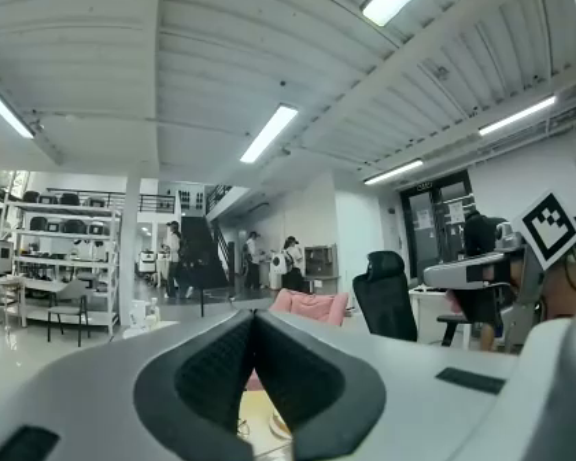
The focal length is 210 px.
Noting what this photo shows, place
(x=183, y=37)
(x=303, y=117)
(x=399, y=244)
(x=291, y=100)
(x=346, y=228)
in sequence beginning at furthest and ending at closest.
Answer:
1. (x=399, y=244)
2. (x=346, y=228)
3. (x=303, y=117)
4. (x=291, y=100)
5. (x=183, y=37)

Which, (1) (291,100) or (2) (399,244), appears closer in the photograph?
(1) (291,100)

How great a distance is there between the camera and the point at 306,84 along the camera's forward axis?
187.5 centimetres

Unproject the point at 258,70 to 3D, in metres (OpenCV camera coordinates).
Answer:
(-0.230, -1.514, 1.621)

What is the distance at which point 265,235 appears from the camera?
5413 mm

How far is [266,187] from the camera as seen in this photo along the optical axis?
425.4cm

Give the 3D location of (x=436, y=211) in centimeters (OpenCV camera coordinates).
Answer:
(352.4, -35.7, 452.3)

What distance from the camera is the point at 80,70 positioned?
1.008m

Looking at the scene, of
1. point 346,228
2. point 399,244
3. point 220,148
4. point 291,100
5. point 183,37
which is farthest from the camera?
point 399,244

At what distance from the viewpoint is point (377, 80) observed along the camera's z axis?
1726 mm

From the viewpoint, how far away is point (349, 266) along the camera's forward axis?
3.946 meters

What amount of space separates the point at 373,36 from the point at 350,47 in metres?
0.227

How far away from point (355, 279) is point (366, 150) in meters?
3.007

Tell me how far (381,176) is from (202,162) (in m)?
3.292

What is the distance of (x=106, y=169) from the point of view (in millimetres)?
2678

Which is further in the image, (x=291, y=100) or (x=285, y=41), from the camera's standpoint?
(x=291, y=100)

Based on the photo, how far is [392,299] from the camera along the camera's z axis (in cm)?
126.3

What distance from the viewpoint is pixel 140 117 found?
191.9 centimetres

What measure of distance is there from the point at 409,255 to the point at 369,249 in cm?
158.6

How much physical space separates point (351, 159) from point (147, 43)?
358.5 cm

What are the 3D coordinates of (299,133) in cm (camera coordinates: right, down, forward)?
(19.9, -138.1, 280.8)

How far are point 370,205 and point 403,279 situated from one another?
3.457 metres

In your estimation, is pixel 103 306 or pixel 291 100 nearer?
pixel 291 100
